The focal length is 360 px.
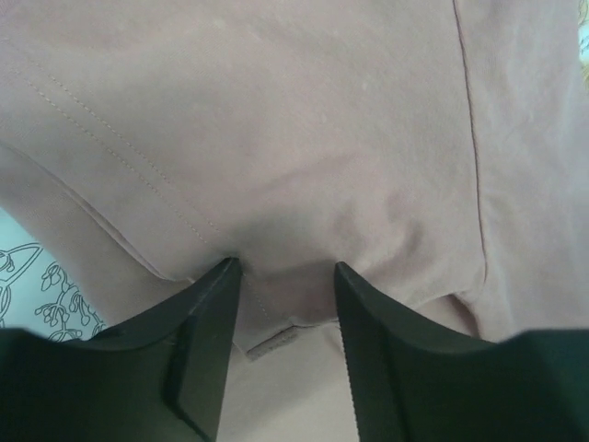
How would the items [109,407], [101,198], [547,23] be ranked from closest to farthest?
1. [109,407]
2. [101,198]
3. [547,23]

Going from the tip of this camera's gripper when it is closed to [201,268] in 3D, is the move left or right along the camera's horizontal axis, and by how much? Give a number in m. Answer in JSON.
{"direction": "left", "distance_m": 0.034}

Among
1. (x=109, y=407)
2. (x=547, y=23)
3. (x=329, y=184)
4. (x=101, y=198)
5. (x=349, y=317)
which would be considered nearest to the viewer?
(x=109, y=407)

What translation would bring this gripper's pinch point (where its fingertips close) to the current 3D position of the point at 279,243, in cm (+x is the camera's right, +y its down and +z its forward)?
(-0.2, -1.0, 0.3)

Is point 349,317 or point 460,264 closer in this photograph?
point 349,317

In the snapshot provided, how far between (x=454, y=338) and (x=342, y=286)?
0.181 feet

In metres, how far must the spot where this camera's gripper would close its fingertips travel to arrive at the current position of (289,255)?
0.007

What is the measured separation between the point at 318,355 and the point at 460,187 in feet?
0.371

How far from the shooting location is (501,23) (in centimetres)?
17.4

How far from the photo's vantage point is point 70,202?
133mm

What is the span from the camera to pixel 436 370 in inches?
1.86

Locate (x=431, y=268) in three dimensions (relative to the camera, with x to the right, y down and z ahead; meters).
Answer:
(0.075, 0.023, 0.187)

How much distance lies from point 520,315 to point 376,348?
0.673 ft

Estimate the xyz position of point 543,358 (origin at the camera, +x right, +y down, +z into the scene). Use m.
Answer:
(0.023, 0.012, 0.032)

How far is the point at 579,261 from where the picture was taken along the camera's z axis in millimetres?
232

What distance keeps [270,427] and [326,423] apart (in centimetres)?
2.9

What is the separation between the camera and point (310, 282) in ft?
0.522

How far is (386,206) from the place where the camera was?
0.168 meters

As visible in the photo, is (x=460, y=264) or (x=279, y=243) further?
(x=460, y=264)

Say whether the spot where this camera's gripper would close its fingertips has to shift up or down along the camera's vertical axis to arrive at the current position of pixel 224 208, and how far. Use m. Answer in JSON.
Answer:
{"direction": "up", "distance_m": 0.024}

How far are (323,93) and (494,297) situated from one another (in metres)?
0.165

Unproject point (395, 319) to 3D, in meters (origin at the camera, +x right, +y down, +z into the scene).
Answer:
(0.026, 0.023, 0.085)

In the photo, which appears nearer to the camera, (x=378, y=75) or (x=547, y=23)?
(x=378, y=75)

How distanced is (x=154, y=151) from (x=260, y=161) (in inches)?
1.61

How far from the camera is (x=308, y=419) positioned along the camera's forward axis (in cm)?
18.2

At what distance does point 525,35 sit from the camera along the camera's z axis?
0.600 feet

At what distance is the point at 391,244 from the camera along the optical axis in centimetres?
17.4
